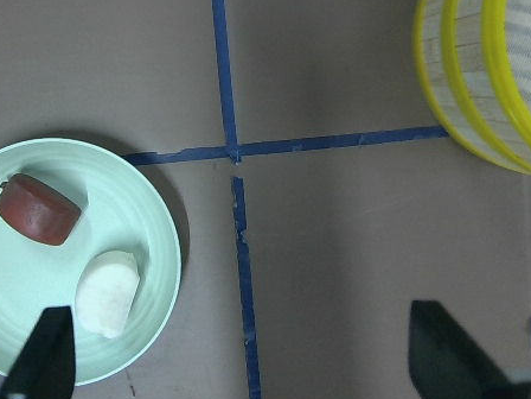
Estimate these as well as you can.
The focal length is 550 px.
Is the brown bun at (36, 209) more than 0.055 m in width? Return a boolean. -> false
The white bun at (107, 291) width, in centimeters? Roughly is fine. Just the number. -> 4
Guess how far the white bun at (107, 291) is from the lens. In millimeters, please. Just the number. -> 420
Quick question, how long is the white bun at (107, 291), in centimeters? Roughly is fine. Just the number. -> 6
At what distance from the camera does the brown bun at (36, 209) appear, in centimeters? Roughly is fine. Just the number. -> 42
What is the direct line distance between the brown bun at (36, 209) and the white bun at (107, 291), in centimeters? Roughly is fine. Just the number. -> 8
